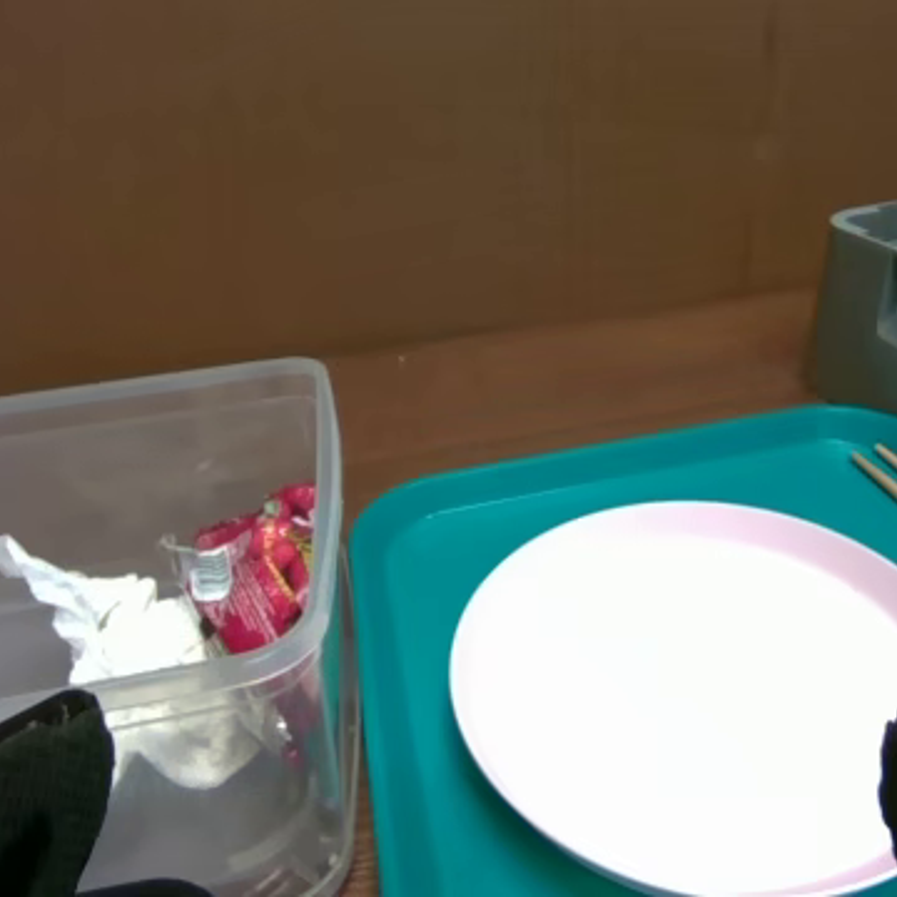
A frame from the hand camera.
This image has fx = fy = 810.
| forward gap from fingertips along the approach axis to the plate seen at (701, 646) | 18 cm. |
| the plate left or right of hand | Right. |
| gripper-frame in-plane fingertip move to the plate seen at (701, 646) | 8 cm right and 13 cm down. |
